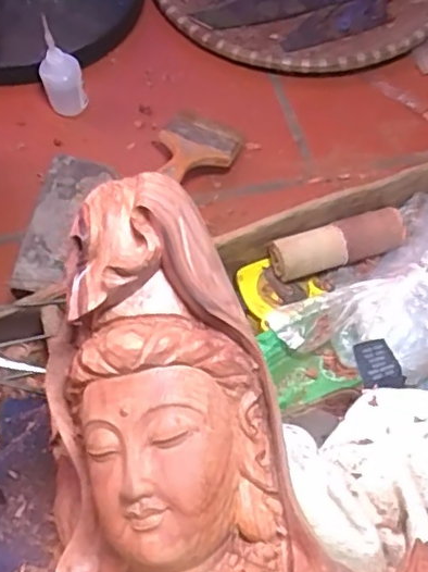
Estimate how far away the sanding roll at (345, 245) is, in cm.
44.0
